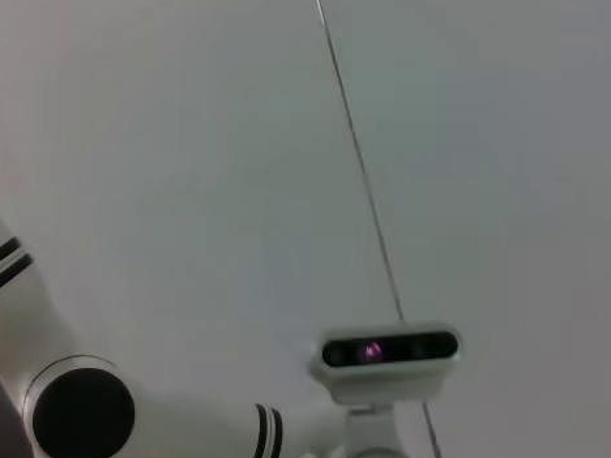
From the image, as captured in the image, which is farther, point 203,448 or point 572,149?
point 572,149

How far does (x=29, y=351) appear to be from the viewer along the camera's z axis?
0.46 metres

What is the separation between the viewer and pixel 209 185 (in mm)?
846

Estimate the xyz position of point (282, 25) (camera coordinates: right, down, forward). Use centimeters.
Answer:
(-2.5, -22.3, 86.5)

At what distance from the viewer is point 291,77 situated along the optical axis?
85.7cm

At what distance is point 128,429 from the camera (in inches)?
18.15

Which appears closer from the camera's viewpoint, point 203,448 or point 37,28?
point 203,448

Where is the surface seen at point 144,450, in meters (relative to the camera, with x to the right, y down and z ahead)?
(-0.095, 0.131, 0.472)

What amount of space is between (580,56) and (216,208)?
42.5 centimetres

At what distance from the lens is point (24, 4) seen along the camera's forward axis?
0.89m

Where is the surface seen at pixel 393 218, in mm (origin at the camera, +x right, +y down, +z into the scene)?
(94, -11, 837)

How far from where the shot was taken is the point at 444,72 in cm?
85.3

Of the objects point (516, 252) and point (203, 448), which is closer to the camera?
point (203, 448)

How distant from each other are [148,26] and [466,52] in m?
0.35

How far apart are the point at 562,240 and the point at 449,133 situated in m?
0.16

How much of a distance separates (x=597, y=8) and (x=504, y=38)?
0.347ft

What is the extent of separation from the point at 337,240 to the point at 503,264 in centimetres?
17.6

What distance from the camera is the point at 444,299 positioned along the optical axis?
82.6 cm

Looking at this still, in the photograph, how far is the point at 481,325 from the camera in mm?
822

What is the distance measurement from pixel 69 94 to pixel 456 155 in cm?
42.3

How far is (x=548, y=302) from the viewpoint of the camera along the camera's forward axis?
2.700 feet
